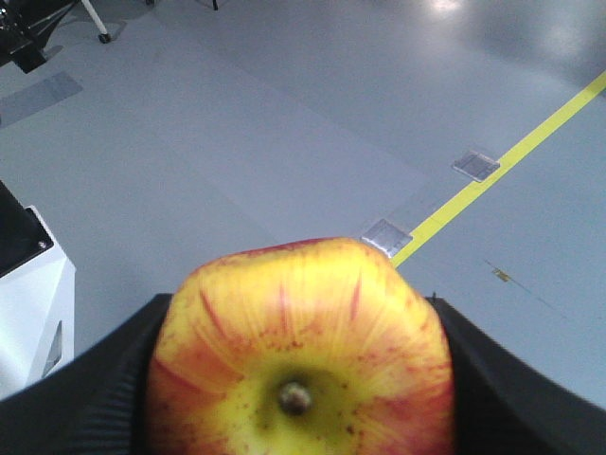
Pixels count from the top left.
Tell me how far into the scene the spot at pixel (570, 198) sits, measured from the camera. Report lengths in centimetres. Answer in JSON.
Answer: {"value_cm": 148.5}
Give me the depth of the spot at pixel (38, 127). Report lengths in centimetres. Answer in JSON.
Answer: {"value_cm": 203.3}
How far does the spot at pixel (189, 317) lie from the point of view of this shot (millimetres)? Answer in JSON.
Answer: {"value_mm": 93}
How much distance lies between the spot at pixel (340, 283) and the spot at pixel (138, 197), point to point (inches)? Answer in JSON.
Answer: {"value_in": 66.6}
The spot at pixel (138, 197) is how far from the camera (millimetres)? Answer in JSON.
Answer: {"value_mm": 1676}
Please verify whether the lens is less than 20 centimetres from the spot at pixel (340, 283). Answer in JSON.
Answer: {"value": true}
